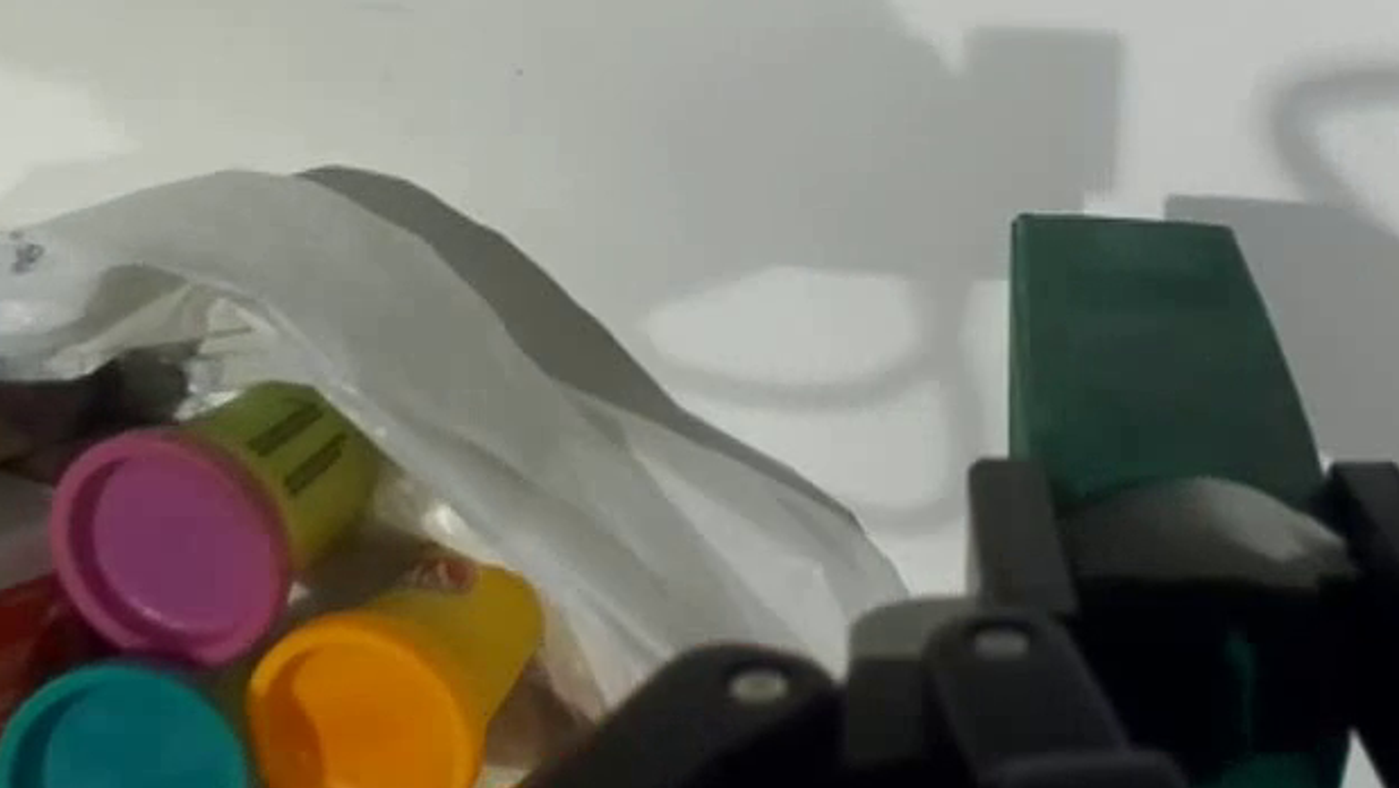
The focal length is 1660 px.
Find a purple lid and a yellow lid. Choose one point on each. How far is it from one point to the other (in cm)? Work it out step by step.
Purple lid: at (166, 524), depth ≈ 34.3 cm
Yellow lid: at (367, 734), depth ≈ 35.0 cm
Difference in the image plane ≈ 6.0 cm
Depth difference = 35.0 - 34.3 = 0.7 cm
Distance = √(difference in the image plane² + depth difference²) = √(6.0² + 0.7²) = 6.0 cm
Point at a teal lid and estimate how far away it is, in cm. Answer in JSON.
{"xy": [125, 768], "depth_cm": 33.8}
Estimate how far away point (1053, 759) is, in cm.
10.5
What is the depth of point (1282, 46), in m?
0.32
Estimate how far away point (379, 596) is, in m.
0.35
